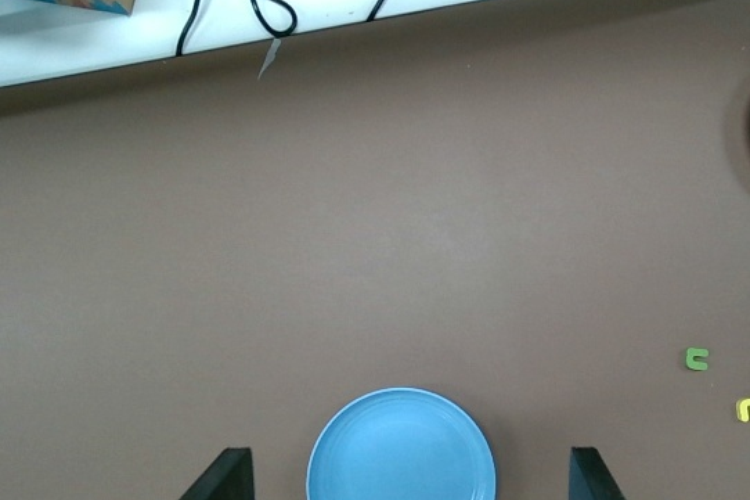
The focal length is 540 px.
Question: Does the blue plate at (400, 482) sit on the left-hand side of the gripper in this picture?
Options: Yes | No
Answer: Yes

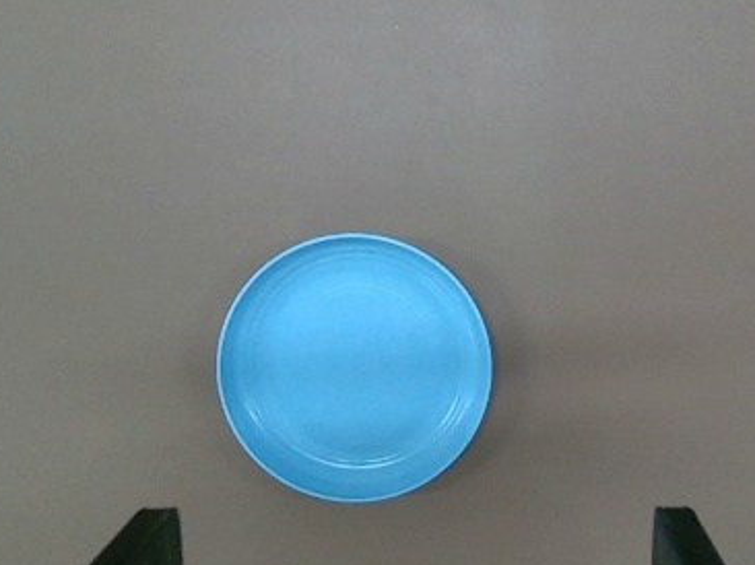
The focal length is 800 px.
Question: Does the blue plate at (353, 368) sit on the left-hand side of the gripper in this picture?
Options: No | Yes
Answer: Yes

